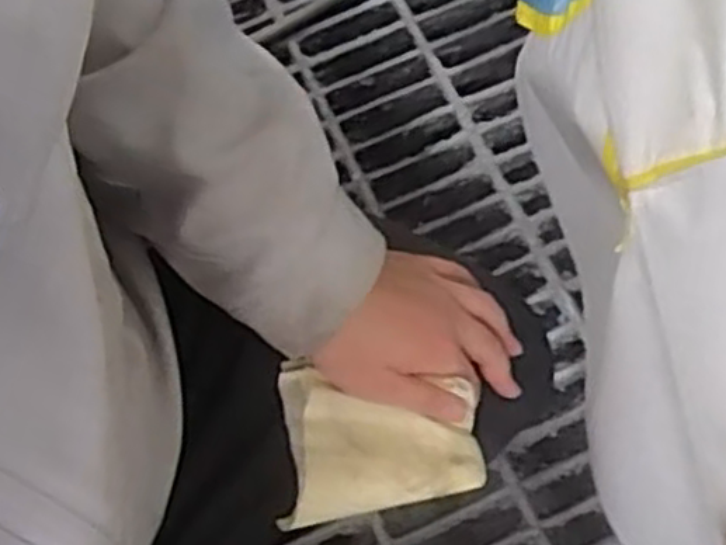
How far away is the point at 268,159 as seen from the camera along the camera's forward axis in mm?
512

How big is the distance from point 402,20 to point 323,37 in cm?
8.4

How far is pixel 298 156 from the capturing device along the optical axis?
0.53 meters

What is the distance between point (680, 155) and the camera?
0.43 m

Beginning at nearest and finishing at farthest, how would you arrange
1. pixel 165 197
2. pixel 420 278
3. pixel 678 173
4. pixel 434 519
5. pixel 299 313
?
pixel 678 173
pixel 165 197
pixel 299 313
pixel 420 278
pixel 434 519

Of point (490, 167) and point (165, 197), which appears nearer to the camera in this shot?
point (165, 197)

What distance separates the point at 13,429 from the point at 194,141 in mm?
226

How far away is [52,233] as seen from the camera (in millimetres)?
293

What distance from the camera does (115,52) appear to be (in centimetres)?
46.5

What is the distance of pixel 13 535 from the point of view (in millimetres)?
295

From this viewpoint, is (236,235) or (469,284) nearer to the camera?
(236,235)

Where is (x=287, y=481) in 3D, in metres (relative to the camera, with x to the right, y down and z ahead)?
(-0.046, 0.126, 0.576)

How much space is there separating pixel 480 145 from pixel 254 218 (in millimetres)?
501

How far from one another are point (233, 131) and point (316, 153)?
6.0cm

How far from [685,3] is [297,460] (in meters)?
0.33

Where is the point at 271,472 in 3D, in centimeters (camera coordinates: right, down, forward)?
(-5.5, 12.0, 57.3)

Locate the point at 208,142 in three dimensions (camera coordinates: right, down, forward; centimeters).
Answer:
(-7.9, -6.6, 48.7)

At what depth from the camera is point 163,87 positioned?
18.53 inches

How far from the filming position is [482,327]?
63.5 cm

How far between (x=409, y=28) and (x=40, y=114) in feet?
2.53

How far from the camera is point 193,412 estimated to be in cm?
56.3

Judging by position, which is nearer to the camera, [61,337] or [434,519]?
[61,337]

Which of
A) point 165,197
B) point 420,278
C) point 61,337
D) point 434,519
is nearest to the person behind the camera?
point 61,337
